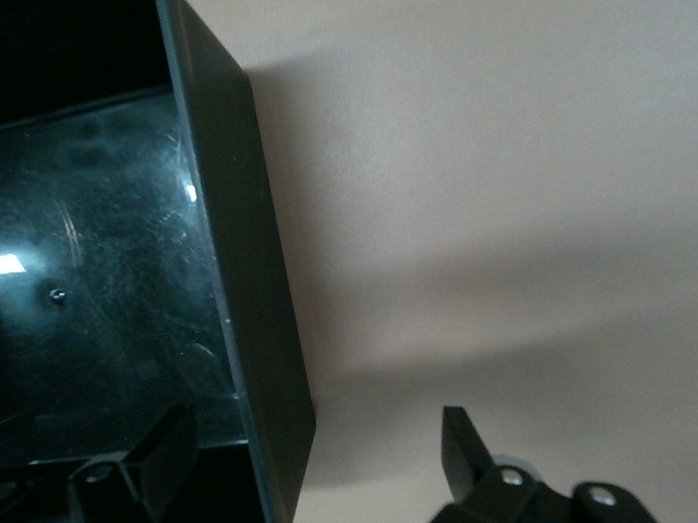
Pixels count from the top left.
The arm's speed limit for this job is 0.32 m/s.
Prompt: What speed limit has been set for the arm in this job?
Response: The arm's speed limit is set to 0.32 m/s.

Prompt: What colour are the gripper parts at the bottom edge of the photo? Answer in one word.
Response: Black

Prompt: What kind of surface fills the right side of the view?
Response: It is a plain, smooth, pale beige surface with soft shadows across it.

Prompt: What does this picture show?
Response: A dark, open box-like container with a scuffed, shiny inside sits on a pale surface, with black gripper parts visible along the bottom edge.

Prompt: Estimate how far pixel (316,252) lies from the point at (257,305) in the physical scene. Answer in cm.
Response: Roughly 7.6cm.

